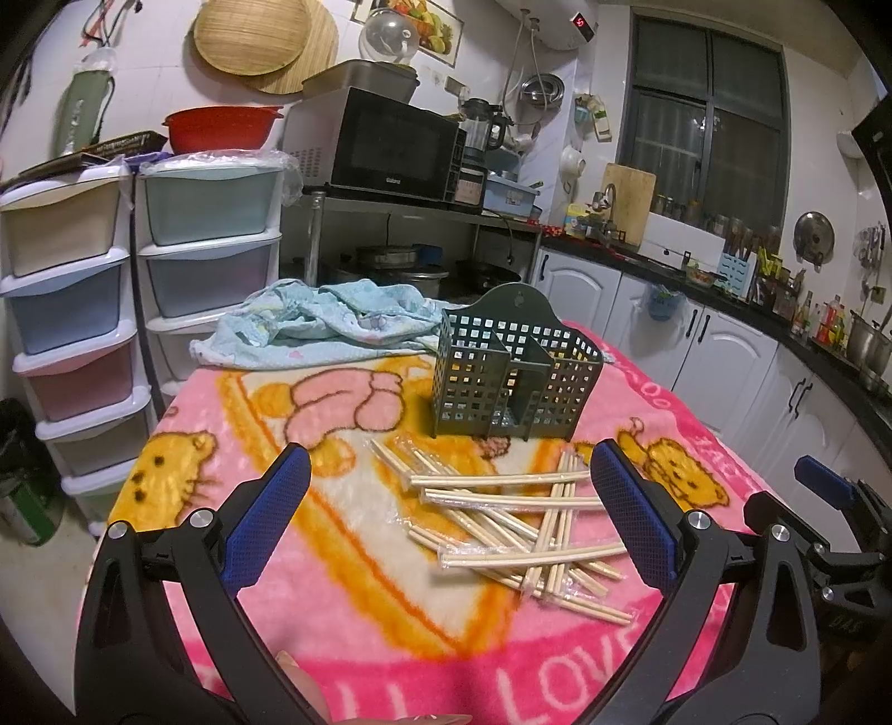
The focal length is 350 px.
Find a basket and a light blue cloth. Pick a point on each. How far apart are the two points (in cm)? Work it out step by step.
Basket: at (512, 371), depth ≈ 36.4 cm
Light blue cloth: at (289, 325), depth ≈ 45.4 cm
Offset in the image plane ≈ 29.9 cm
Depth offset = 45.4 - 36.4 = 9.0 cm
Total distance = √(offset in the image plane² + depth offset²) = √(29.9² + 9.0²) = 31.2 cm
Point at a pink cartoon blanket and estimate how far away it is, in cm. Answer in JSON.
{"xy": [394, 638], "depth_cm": 16.2}
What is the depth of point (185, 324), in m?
0.567
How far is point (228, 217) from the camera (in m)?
0.566
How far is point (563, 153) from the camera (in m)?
1.603
